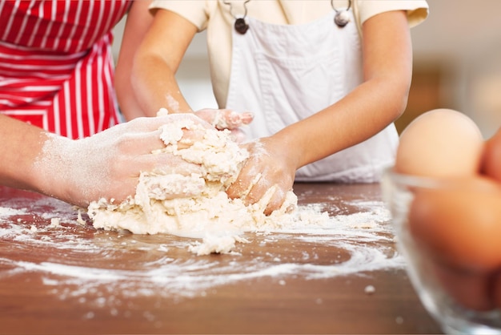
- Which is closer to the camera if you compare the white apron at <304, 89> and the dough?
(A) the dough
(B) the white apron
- (A)
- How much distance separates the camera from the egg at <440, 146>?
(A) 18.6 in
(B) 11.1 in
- (A)
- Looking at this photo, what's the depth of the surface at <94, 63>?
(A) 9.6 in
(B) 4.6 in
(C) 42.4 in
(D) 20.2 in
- (C)
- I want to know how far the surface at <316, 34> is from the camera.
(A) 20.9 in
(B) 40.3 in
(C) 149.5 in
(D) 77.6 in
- (B)
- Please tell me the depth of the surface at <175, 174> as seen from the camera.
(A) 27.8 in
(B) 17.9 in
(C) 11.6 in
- (A)
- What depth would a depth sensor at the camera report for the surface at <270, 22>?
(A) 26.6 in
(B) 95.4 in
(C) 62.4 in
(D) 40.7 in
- (D)
